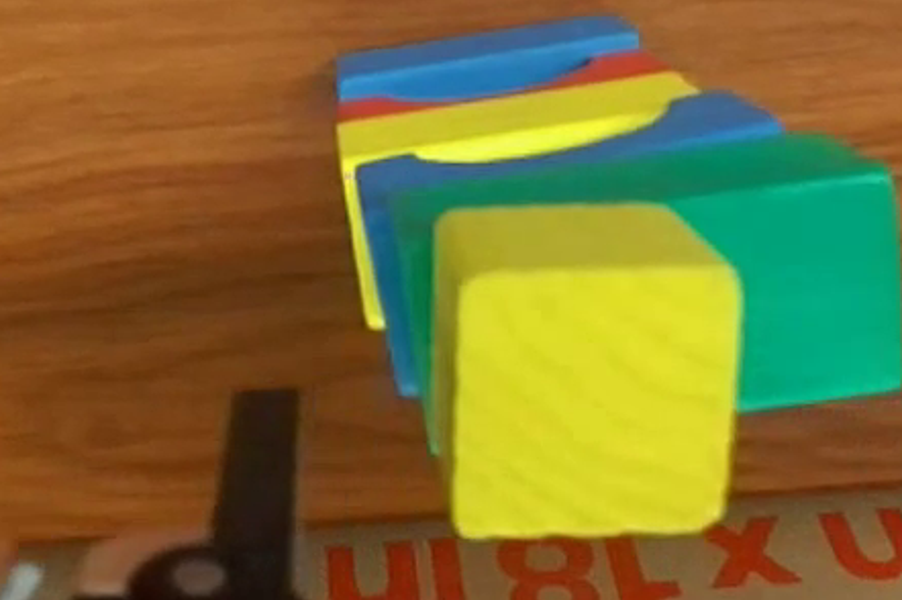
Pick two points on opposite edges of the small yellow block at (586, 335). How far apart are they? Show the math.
Physical size ≈ 3.8 cm
Edge pixels: (586, 205), (586, 537)
Size in the image = 537 - 205 = 332 px
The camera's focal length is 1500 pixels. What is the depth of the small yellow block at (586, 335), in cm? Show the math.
Distance from the camera = focal length * physical size / size in the image = 1500 * 3.8 / 332 = 17.2 cm
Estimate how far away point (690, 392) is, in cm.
16.0
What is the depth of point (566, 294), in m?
0.155
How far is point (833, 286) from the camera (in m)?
0.182
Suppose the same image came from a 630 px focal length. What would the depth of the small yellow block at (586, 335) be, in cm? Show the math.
Distance from the camera = focal length * physical size / size in the image = 630 * 3.8 / 332 = 7.2 cm
